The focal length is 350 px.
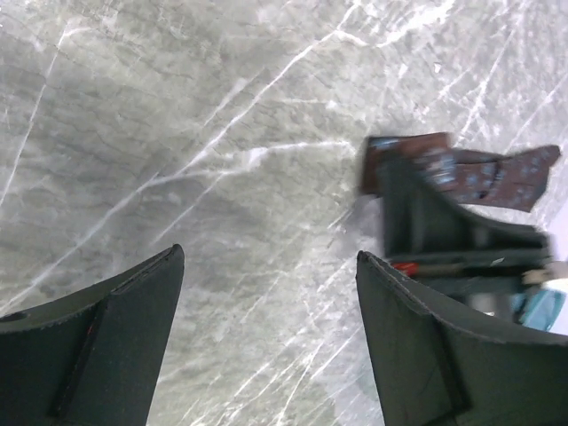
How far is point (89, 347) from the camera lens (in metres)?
0.08

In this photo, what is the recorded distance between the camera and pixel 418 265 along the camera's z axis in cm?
23.7

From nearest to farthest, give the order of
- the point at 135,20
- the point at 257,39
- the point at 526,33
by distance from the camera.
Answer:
the point at 135,20 < the point at 257,39 < the point at 526,33

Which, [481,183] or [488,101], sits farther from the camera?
[481,183]

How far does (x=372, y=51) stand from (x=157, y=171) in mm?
168

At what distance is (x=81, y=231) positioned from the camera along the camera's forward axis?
0.572 feet

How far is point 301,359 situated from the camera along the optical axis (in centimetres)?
34.3

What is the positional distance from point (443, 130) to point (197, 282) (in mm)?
266

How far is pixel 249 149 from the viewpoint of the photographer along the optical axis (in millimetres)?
214

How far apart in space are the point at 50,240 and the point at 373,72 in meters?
0.23

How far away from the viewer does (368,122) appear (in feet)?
0.88

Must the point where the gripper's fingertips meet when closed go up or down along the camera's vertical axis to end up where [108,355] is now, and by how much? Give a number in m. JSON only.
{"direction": "down", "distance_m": 0.018}

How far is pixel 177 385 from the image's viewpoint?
0.843 feet

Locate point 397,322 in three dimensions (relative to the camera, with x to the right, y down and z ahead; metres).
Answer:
(0.032, 0.030, 0.097)

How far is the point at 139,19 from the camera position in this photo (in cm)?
15.4

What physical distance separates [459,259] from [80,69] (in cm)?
23.1

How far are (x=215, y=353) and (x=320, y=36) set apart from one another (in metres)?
0.24

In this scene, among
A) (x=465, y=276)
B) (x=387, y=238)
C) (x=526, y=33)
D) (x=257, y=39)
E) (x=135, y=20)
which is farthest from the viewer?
(x=526, y=33)

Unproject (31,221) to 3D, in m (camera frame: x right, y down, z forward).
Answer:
(-0.117, 0.003, 0.160)

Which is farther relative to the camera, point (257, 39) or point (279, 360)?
point (279, 360)

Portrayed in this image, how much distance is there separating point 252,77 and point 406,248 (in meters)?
0.15

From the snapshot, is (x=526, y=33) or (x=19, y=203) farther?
(x=526, y=33)

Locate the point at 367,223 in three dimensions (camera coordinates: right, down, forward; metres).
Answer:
(0.078, 0.007, 0.318)

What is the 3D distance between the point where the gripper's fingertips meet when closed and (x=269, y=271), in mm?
120

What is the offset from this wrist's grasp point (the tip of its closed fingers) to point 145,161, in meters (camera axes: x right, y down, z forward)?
(-0.066, -0.045, 0.031)

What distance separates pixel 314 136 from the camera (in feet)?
0.79

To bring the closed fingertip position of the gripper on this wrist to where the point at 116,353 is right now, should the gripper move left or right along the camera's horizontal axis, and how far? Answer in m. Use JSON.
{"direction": "left", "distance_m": 0.038}
